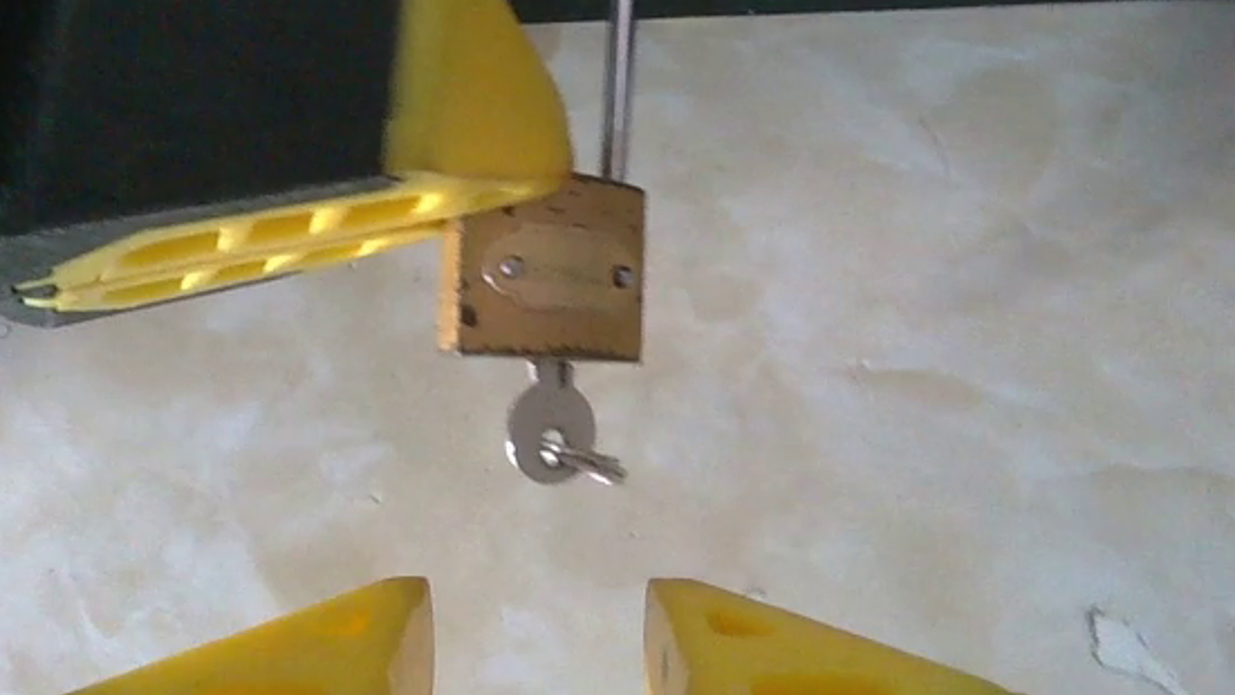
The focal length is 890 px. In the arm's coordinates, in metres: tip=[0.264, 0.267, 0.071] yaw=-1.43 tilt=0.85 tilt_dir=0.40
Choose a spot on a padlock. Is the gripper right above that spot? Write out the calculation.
Padlock: pixel (541, 274)
Where the gripper would land: (639, 622)
Gap right in the image ≈ -0.002 m
Gap up in the image ≈ 0.044 m
Image right, in the arm's axes = (cos(yaw), sin(yaw)) = (cos(-1.43), sin(-1.43)) = (0.140, -0.990)
Image up, in the arm's axes = (-sin(yaw), cos(yaw)) = (0.990, 0.140)
Move = gap right · image right + gap up · image up = -0.002 · (0.140, -0.990) + 0.044 · (0.990, 0.140) = (0.043, 0.008) m
New position = tip + move = (0.264, 0.267) + (0.043, 0.008) = (0.307, 0.275) m
Distance to move = √(0.043² + 0.008²) = 0.044 m
Lined up (within 0.02 m)? 0.044 ≥ 0.02, so no
